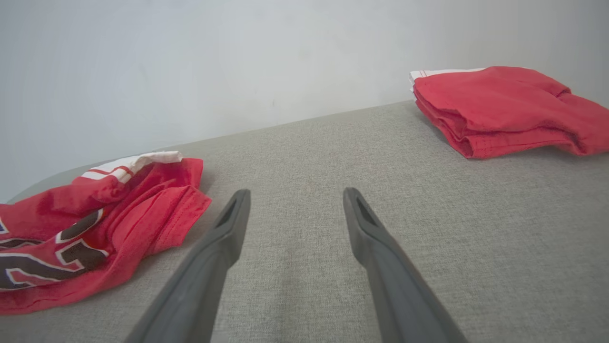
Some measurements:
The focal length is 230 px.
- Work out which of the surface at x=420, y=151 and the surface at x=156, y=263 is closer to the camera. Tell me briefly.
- the surface at x=156, y=263
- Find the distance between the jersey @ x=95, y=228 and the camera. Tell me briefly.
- Roughly 184 millimetres.
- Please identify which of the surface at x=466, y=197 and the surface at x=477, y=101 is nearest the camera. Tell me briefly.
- Going with the surface at x=466, y=197.
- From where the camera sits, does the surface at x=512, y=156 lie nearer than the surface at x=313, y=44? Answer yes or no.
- Yes
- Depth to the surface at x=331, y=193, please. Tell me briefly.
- Around 211 millimetres.
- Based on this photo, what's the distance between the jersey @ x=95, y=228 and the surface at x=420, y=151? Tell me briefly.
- Approximately 302 millimetres.
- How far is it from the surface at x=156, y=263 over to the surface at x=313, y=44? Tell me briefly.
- Somewhere around 471 millimetres.
